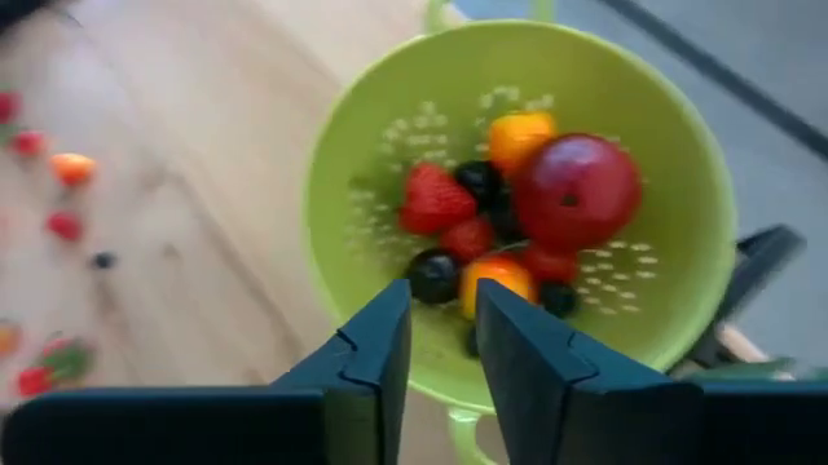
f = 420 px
### Counting the strawberry @ (437, 206) and the larger round red fruit @ (576, 186), how many lie further right in the image than the larger round red fruit @ (576, 186): one or none? Answer in JSON.
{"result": "none"}

### After the wrist spins the camera half a turn around its viewing axis, where would the blueberry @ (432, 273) be relative to the larger round red fruit @ (576, 186): left or right? Answer in JSON.
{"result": "right"}

### Would a negative result for the width of the larger round red fruit @ (576, 186) minus the width of the blueberry indicate a calculation mistake? Answer in JSON.
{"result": "yes"}

